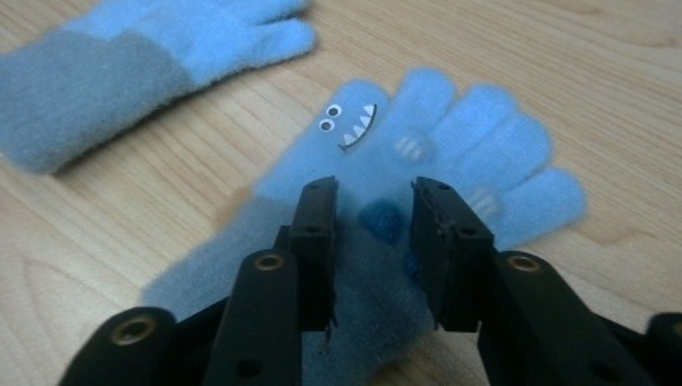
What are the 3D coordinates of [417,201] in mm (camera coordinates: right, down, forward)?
(21, 2, 93)

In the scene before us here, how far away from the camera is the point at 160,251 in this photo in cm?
11.2

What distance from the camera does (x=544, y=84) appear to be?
0.14 m

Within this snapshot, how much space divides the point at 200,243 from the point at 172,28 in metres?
0.09

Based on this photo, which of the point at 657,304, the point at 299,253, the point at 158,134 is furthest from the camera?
the point at 158,134

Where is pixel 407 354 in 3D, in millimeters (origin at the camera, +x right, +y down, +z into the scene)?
(19, 46, 99)

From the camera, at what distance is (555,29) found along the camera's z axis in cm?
15.4

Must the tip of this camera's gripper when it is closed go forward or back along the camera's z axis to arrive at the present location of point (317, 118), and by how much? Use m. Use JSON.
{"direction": "forward", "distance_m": 0.021}

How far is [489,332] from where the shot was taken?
6.8 centimetres

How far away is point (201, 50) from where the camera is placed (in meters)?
0.13

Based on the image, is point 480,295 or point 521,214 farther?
point 521,214

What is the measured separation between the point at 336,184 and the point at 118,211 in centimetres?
7.5

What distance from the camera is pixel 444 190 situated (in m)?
0.09

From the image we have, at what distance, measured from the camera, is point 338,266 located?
109mm

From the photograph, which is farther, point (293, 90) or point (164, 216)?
point (293, 90)

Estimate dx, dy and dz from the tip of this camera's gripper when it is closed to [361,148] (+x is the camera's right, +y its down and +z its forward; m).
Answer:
(-0.001, -0.023, 0.015)

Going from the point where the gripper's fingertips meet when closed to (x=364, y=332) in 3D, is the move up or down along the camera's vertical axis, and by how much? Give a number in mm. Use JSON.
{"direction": "down", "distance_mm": 34}

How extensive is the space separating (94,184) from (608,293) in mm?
173

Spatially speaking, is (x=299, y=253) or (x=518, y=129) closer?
(x=299, y=253)

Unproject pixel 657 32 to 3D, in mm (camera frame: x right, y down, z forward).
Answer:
(139, -70, 152)

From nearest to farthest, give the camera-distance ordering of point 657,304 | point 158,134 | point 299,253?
point 299,253 < point 657,304 < point 158,134

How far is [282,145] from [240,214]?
1.17 inches

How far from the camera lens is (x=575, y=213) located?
4.42 inches

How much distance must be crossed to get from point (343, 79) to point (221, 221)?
73 millimetres

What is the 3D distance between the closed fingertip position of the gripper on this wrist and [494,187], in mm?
45

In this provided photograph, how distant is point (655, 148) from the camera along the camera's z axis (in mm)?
128

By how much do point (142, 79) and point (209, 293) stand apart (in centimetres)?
7.9
